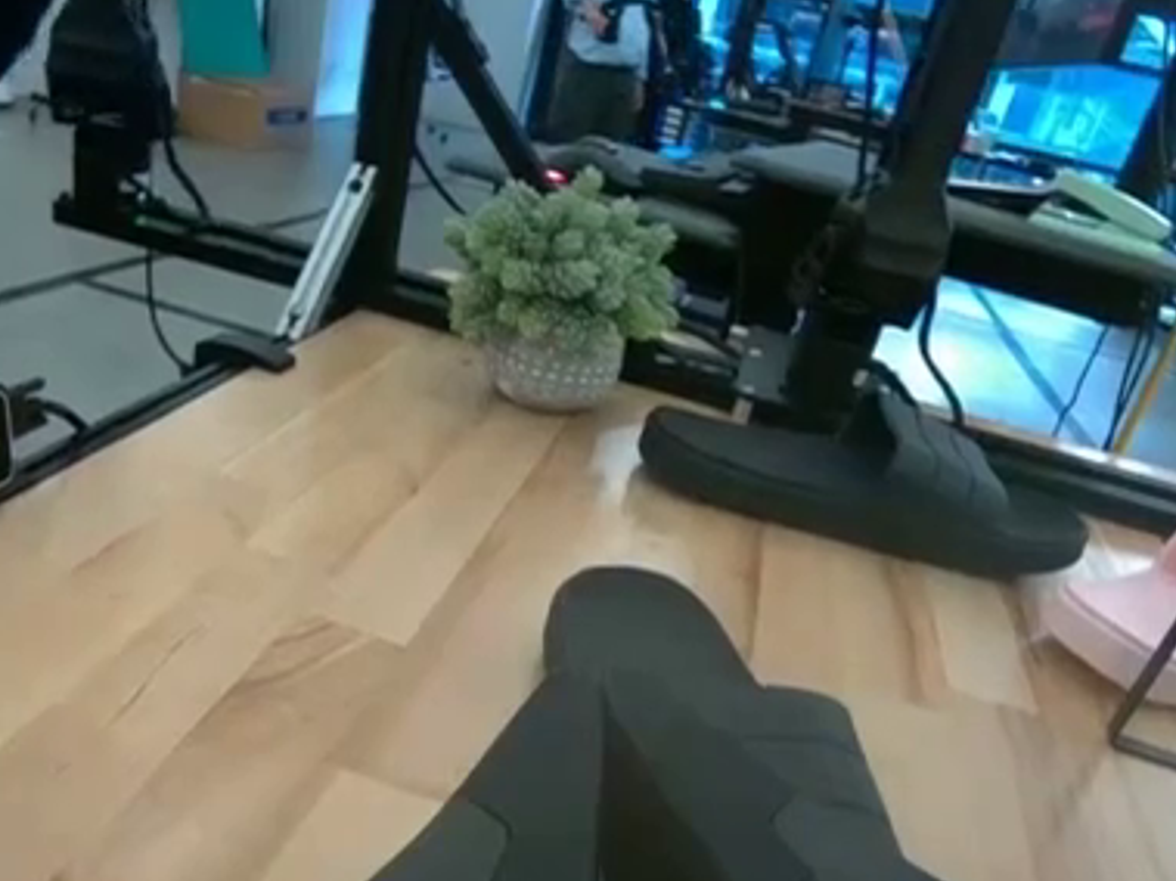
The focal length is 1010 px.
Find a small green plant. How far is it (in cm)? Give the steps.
Pixel: (563, 286)
Endpoints: (463, 260), (662, 260)
Apparent size = 662 − 463 = 199 px
True size ≈ 12.5 cm
Distance = focal length × true size ÷ apparent size = 1010 × 12.5 ÷ 199 = 63.4 cm
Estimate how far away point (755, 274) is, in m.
1.100
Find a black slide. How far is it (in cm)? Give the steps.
Pixel: (895, 488)
Endpoints: (659, 409), (1083, 526)
Apparent size = √((1083 − 659)² + (526 − 409)²) = 440 px
True size ≈ 27.1 cm
Distance = focal length × true size ÷ apparent size = 1010 × 27.1 ÷ 440 = 62.2 cm
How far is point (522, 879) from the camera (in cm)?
6.2
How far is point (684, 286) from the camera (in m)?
1.124
